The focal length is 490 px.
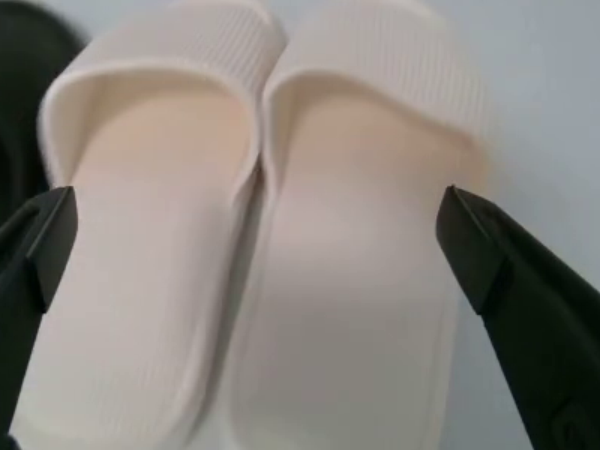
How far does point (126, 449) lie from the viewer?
0.618 feet

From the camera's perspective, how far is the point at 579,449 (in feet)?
0.289

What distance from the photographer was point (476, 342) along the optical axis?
0.749ft

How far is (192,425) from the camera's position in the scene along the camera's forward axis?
7.86 inches

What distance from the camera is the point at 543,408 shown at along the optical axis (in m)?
0.099

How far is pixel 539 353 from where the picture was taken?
99mm

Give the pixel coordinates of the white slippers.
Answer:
(155, 258)
